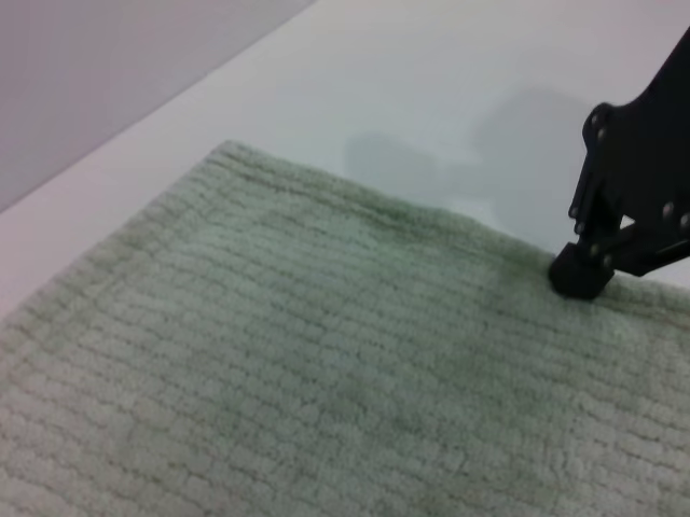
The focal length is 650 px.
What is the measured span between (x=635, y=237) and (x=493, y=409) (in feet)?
0.283

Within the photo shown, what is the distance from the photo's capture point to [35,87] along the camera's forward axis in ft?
1.077

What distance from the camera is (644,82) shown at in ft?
1.465

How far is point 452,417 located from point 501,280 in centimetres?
7.8

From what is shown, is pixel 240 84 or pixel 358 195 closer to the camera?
pixel 358 195

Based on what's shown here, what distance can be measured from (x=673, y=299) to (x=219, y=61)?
0.316 meters

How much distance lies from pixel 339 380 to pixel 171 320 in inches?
2.99

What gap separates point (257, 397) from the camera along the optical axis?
0.819ft

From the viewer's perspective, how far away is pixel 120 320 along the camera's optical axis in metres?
0.275

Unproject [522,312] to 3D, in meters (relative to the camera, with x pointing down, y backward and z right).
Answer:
(0.022, -0.285, 0.080)

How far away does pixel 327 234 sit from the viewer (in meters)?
0.318

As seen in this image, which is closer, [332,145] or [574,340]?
[574,340]

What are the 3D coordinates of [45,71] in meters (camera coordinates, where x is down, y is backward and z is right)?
(-0.095, -0.330, -0.145)

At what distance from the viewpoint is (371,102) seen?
420 millimetres

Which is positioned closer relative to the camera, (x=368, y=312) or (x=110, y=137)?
(x=368, y=312)

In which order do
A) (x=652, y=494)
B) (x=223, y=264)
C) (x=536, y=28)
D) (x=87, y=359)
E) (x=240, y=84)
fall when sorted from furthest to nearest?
(x=536, y=28) > (x=240, y=84) > (x=223, y=264) > (x=87, y=359) > (x=652, y=494)

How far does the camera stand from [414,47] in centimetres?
47.8

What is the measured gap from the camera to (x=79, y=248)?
1.037 ft

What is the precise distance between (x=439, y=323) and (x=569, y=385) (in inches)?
2.21

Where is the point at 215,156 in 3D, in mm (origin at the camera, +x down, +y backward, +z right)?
(-56, -353, -66)

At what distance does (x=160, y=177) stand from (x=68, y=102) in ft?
0.196

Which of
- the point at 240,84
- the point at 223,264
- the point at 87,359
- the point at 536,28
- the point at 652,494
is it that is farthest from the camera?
the point at 536,28

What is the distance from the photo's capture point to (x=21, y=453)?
0.759 ft
